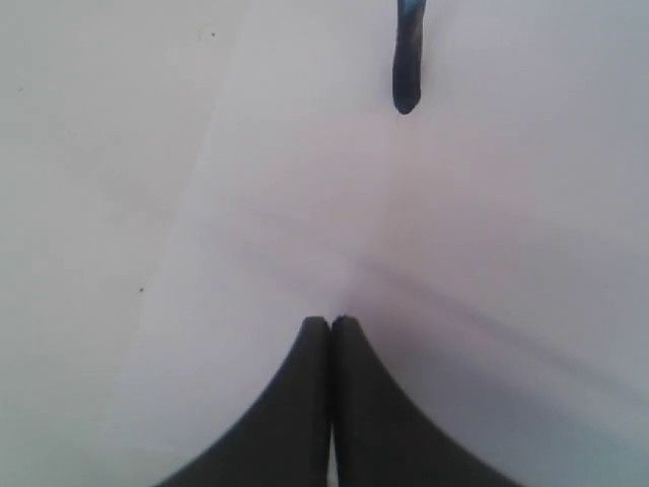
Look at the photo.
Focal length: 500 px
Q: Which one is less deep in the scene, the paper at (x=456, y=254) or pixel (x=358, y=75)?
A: the paper at (x=456, y=254)
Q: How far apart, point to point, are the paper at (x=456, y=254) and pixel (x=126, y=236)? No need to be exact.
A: about 10 cm
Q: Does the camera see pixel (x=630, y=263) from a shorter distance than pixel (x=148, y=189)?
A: yes
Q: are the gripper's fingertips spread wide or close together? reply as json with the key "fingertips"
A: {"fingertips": "close together"}
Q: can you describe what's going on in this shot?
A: a dark two-fingered gripper points in from the bottom edge over a pale, whitish sheet lying on a light speckled surface. near the top, a dark, slim object with a rounded end and a bluish upper part pokes into view. soft shadows fall across the sheet.
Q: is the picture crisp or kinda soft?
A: kinda soft and hazy
